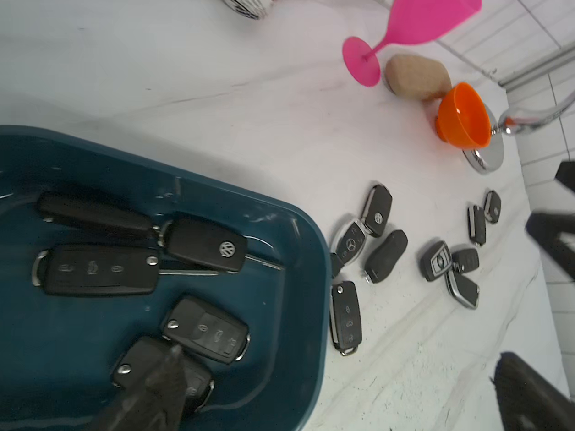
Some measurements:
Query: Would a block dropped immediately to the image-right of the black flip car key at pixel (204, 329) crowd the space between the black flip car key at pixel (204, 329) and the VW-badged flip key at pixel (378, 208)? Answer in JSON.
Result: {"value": "yes"}
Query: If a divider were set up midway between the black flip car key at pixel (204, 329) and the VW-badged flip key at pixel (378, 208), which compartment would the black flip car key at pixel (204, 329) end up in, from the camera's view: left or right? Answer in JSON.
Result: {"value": "left"}
